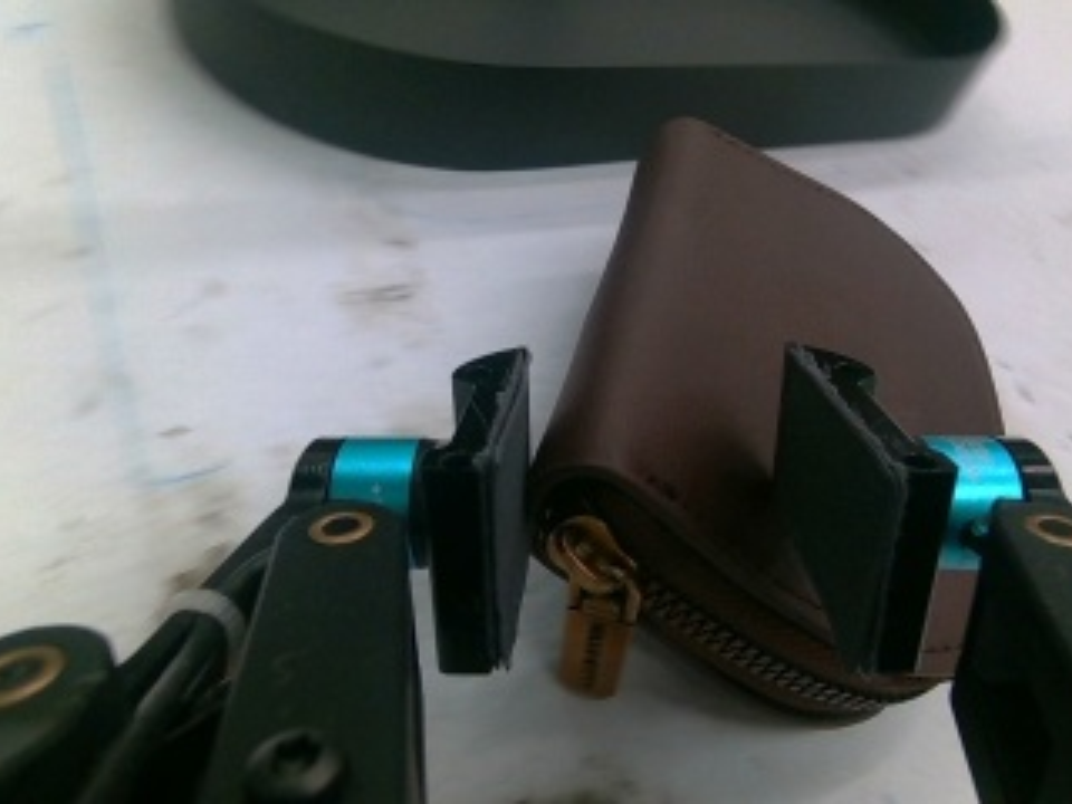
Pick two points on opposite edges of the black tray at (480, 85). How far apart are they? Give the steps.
Physical size ≈ 23.0 cm
Opposite edges: (222, 83), (963, 83)
Size in pixels = 963 − 222 = 741 px
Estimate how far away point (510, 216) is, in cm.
18.5
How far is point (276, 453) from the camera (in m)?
0.131
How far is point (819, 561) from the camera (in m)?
0.093
